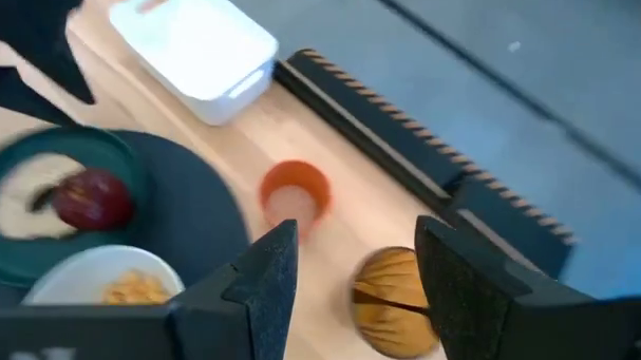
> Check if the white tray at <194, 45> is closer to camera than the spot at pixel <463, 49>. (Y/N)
Y
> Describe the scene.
A slightly blurry view looks down on a light wooden surface with dishes, a white container and a small orange cup. A dark round mat on the left holds a teal dish with a dark red round item, next to a white bowl with yellowish contents. Black gripper fingers reach in from the bottom, near a round golden-brown item, and a grey floor shows at the upper right.
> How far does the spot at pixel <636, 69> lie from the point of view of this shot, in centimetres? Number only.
183.7
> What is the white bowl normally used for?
It is normally used for holding or serving food.
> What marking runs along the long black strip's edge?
It has a row of alternating light tan and dark stripes.
